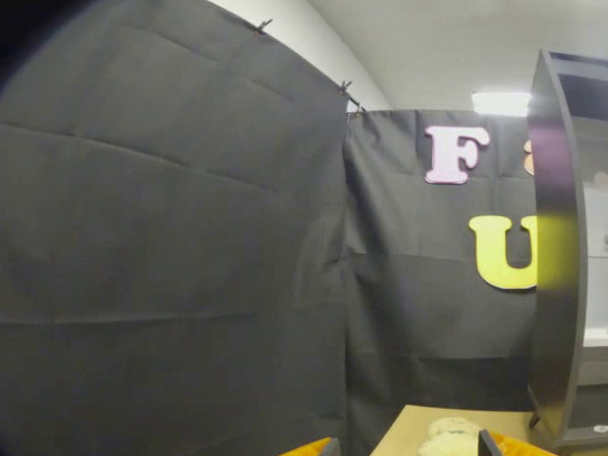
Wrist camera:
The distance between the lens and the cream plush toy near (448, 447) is 40.6 cm.
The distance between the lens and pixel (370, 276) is 121.0 cm.
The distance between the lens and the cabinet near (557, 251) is 45.2 cm.
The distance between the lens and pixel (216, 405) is 67.5 cm.
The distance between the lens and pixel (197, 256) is 77.0 cm.
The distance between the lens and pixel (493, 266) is 103.5 cm.
